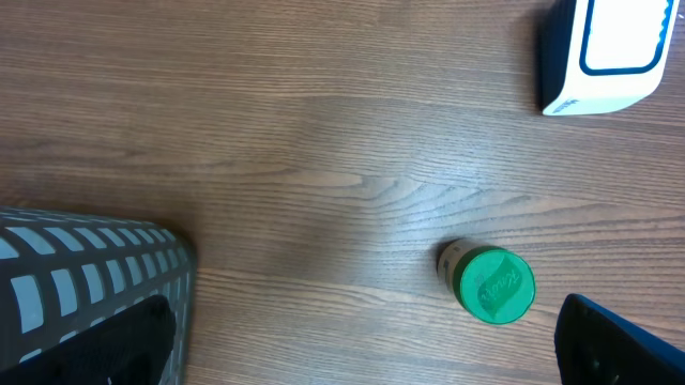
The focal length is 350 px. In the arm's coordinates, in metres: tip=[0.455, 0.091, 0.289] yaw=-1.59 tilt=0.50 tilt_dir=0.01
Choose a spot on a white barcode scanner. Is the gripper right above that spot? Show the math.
White barcode scanner: pixel (605, 37)
Spot straight below the gripper: (346, 235)
Error right in the image ~ 0.231 m
Error up in the image ~ 0.185 m
Image right, in the arm's axes = (cos(yaw), sin(yaw)) = (cos(-1.59), sin(-1.59)) = (-0.019, -1.000)
Image up, in the arm's axes = (-sin(yaw), cos(yaw)) = (1.000, -0.019)
Move = error right * image right + error up * image up = 0.231 * (-0.019, -1.000) + 0.185 * (1.000, -0.019) = (0.181, -0.235) m
Goal = tip + move = (0.455, 0.091) + (0.181, -0.235) = (0.636, -0.144) m
Distance to move = sqrt(0.181**2 + (-0.235)**2) = 0.297 m
Lined up (within 0.02 m)? 0.297 >= 0.02, so no
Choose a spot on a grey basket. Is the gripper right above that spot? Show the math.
Grey basket: pixel (87, 263)
Spot straight below the gripper: (346, 235)
Error right in the image ~ -0.149 m
Error up in the image ~ -0.004 m
Image right, in the arm's axes = (cos(yaw), sin(yaw)) = (cos(-1.59), sin(-1.59)) = (-0.019, -1.000)
Image up, in the arm's axes = (-sin(yaw), cos(yaw)) = (1.000, -0.019)
Move = error right * image right + error up * image up = -0.149 * (-0.019, -1.000) + (-0.004) * (1.000, -0.019) = (-0.001, 0.149) m
Goal = tip + move = (0.455, 0.091) + (-0.001, 0.149) = (0.454, 0.240) m
Distance to move = sqrt((-0.001)**2 + 0.149**2) = 0.149 m
Lined up (within 0.02 m)? 0.149 >= 0.02, so no
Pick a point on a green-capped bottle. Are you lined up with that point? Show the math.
Green-capped bottle: pixel (486, 274)
Spot straight below the gripper: (346, 235)
Error right in the image ~ 0.122 m
Error up in the image ~ -0.026 m
Image right, in the arm's axes = (cos(yaw), sin(yaw)) = (cos(-1.59), sin(-1.59)) = (-0.019, -1.000)
Image up, in the arm's axes = (-sin(yaw), cos(yaw)) = (1.000, -0.019)
Move = error right * image right + error up * image up = 0.122 * (-0.019, -1.000) + (-0.026) * (1.000, -0.019) = (-0.028, -0.122) m
Goal = tip + move = (0.455, 0.091) + (-0.028, -0.122) = (0.427, -0.031) m
Distance to move = sqrt((-0.028)**2 + (-0.122)**2) = 0.125 m
Lined up (within 0.02 m)? 0.125 >= 0.02, so no
